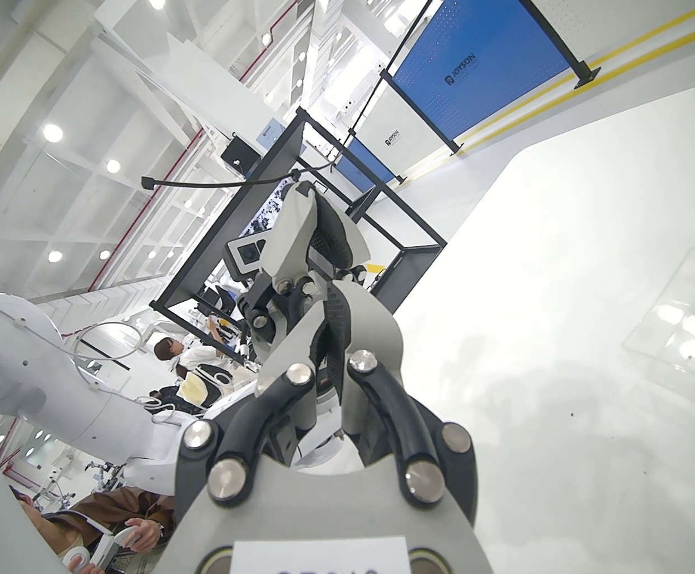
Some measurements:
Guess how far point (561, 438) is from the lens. 8.5in.
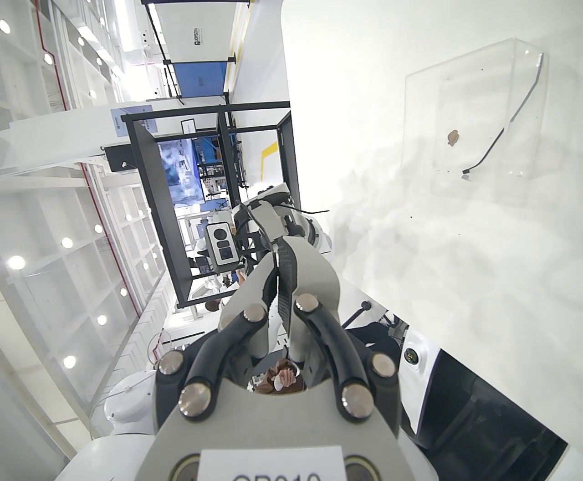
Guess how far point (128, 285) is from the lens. 166.8in.
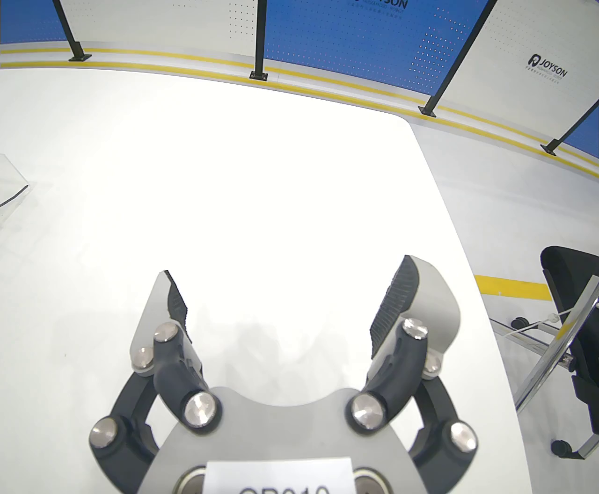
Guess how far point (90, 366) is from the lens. 6.3in.
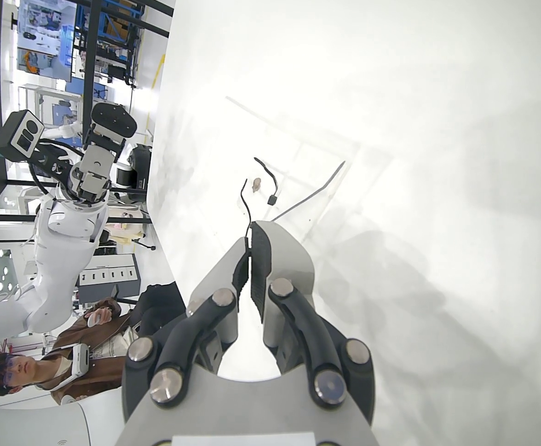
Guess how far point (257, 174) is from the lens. 8.1in.
